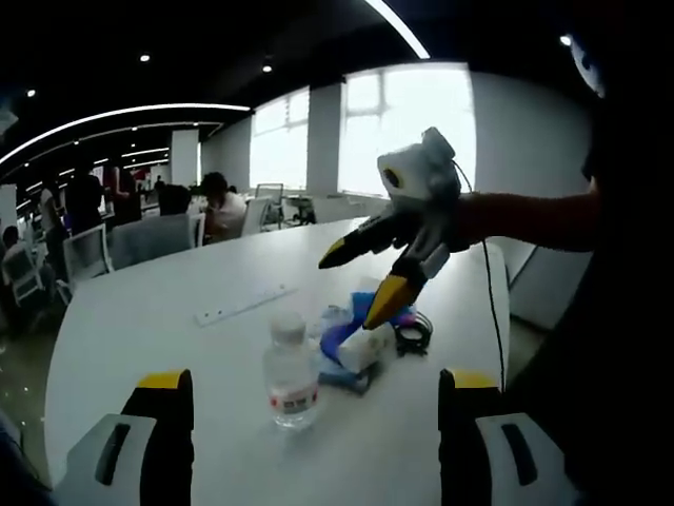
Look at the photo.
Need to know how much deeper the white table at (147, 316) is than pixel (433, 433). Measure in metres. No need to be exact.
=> 0.21 m farther.
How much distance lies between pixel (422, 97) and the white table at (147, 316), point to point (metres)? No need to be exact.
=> Around 2.78 m, point to point.
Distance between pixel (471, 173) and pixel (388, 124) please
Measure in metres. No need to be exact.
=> It comes to 1.11 m.
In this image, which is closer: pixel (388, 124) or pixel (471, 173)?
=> Looks like pixel (471, 173).
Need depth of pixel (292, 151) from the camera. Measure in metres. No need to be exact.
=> I'd estimate 3.35 m.
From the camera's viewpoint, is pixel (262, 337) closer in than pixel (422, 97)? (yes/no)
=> Yes
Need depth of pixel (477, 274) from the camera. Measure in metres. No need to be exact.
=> Approximately 0.65 m.
